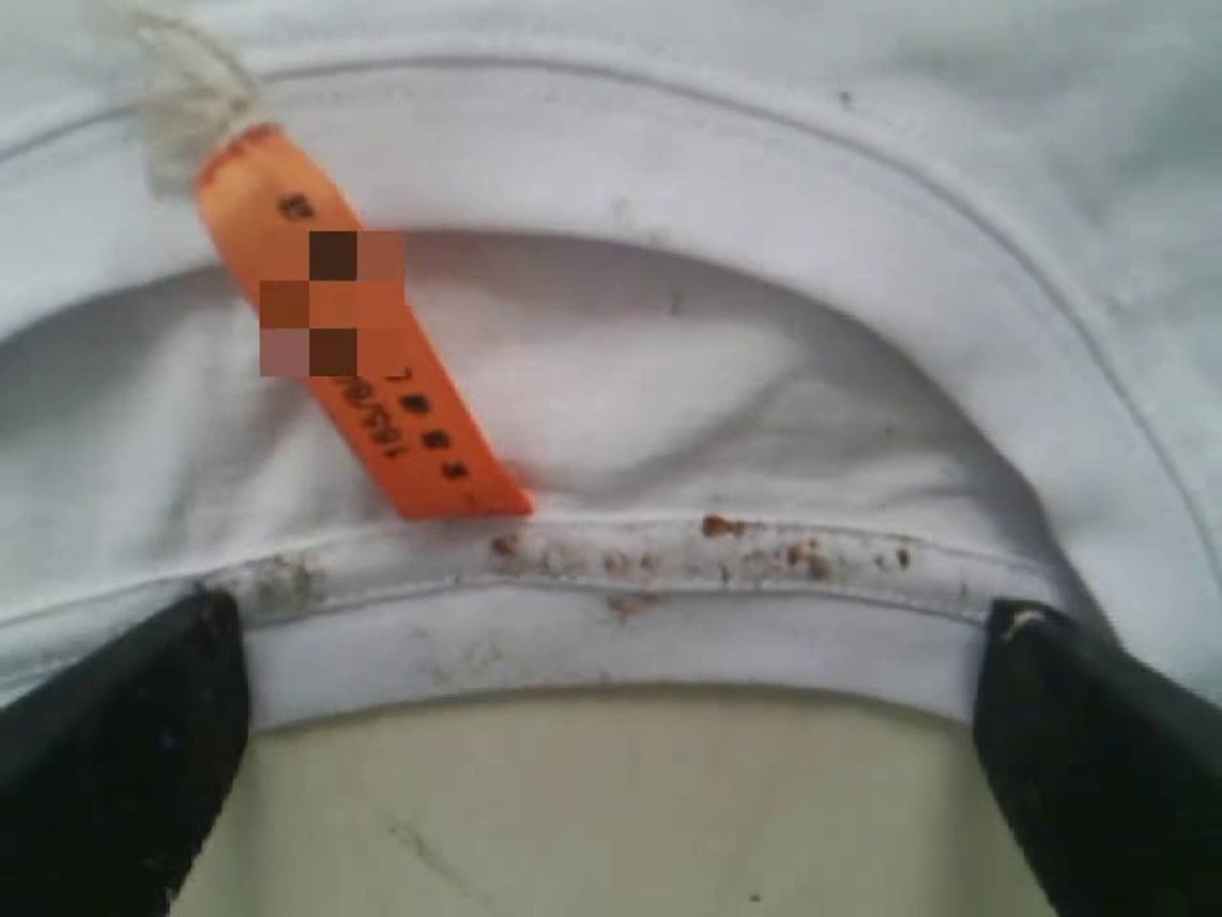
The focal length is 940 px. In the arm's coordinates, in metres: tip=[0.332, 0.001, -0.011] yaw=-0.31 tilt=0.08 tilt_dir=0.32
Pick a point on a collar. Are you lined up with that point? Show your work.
Collar: at (631, 612)
Spot straight below the gripper: (618, 652)
Error right in the image ≈ 0.001 m
Error up in the image ≈ 0.006 m
Image right, in the arm's axes = (cos(yaw), sin(yaw)) = (cos(-0.31), sin(-0.31)) = (0.952, -0.305)
Image up, in the arm's axes = (-sin(yaw), cos(yaw)) = (0.305, 0.952)
Move = error right · image right + error up · image up = 0.001 · (0.952, -0.305) + 0.006 · (0.305, 0.952) = (0.003, 0.005) m
Target = tip + move = (0.332, 0.001) + (0.003, 0.005) = (0.335, 0.006) m
Length of the move = √(0.003² + 0.005²) = 0.006 m
Lined up (within 0.02 m)? 0.006 < 0.02, so yes
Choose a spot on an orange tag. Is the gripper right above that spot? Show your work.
Orange tag: at (354, 335)
Spot straight below the gripper: (618, 652)
Error right in the image ≈ -0.029 m
Error up in the image ≈ 0.044 m
Image right, in the arm's axes = (cos(yaw), sin(yaw)) = (cos(-0.31), sin(-0.31)) = (0.952, -0.305)
Image up, in the arm's axes = (-sin(yaw), cos(yaw)) = (0.305, 0.952)
Move = error right · image right + error up · image up = -0.029 · (0.952, -0.305) + 0.044 · (0.305, 0.952) = (-0.014, 0.051) m
Target = tip + move = (0.332, 0.001) + (-0.014, 0.051) = (0.318, 0.052) m
Length of the move = √((-0.014)² + 0.051²) = 0.053 m
Lined up (within 0.02 m)? 0.053 ≥ 0.02, so no
